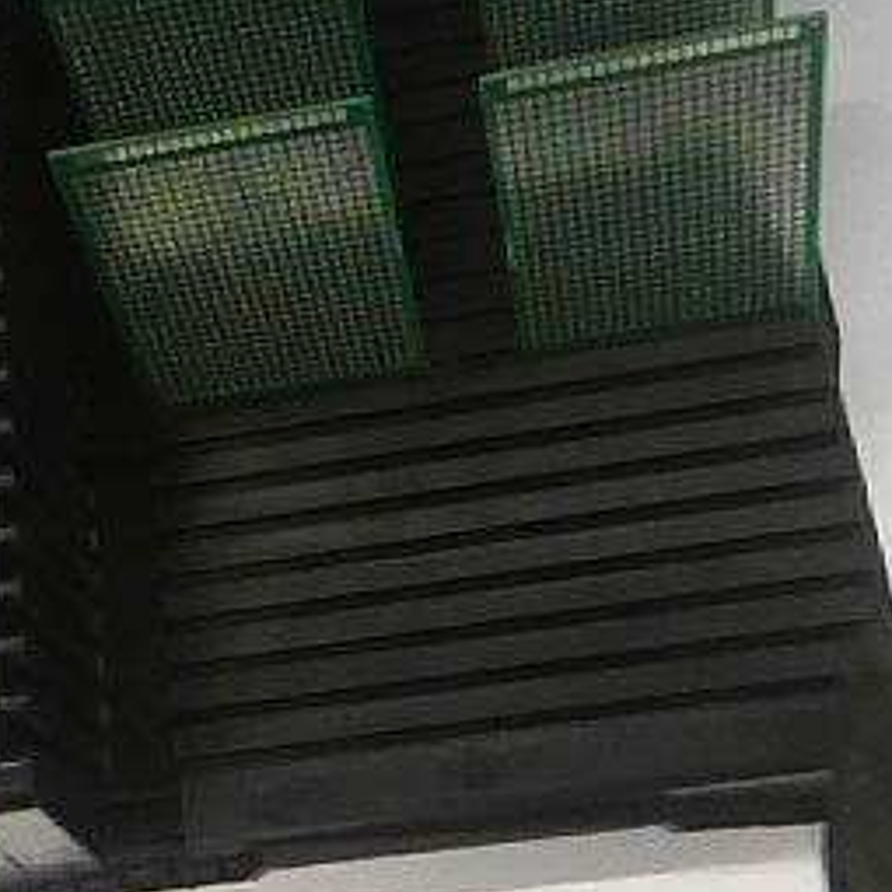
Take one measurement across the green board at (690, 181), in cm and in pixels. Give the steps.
Real span ≈ 5.8 cm
Edge pixels: (503, 211), (818, 161)
Span in pixels = √((818 - 503)² + (211 - 161)²) = 319 px
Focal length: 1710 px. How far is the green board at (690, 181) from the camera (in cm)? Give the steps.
Depth = focal length × real span / span in pixels = 1710 × 5.8 / 319 = 31.1 cm
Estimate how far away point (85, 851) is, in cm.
31.8
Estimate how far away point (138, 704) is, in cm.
34.5
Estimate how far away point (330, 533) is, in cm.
34.9
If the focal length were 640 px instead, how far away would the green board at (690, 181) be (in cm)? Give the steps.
Depth = focal length × real span / span in pixels = 640 × 5.8 / 319 = 11.6 cm
